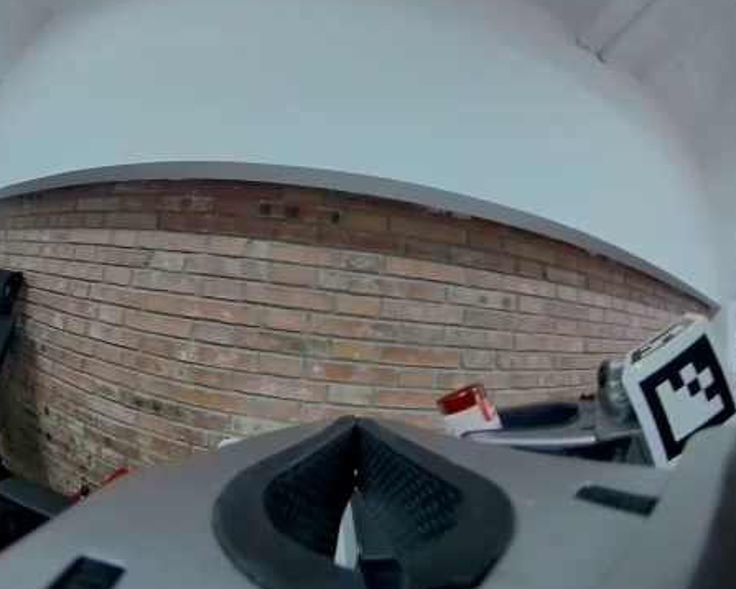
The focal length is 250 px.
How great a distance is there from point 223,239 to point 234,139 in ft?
0.85

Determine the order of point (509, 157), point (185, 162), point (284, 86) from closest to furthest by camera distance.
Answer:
point (185, 162)
point (284, 86)
point (509, 157)

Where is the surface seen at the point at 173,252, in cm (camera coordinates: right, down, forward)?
(-53.4, -11.8, 56.9)

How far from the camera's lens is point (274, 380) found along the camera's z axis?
585mm

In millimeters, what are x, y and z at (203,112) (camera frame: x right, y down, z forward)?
(-413, -469, 474)

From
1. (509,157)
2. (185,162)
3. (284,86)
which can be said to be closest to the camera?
(185,162)

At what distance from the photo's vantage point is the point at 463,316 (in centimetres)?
67.8

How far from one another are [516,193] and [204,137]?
801 millimetres

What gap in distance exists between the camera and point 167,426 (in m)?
0.52

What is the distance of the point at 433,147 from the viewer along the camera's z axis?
557 mm

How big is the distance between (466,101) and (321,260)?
625 mm

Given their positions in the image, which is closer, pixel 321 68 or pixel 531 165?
pixel 321 68

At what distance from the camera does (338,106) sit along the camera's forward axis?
528 mm

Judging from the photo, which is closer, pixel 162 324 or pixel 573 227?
pixel 162 324

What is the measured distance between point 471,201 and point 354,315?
1.356 feet

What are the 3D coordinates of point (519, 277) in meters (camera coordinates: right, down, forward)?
(0.477, -0.054, 0.721)

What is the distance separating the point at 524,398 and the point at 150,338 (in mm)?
1127

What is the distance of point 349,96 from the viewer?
21.06 inches

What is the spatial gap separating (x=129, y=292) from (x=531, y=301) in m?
1.22

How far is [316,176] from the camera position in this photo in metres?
0.54

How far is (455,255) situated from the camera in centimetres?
69.0

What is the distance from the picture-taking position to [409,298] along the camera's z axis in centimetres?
65.8
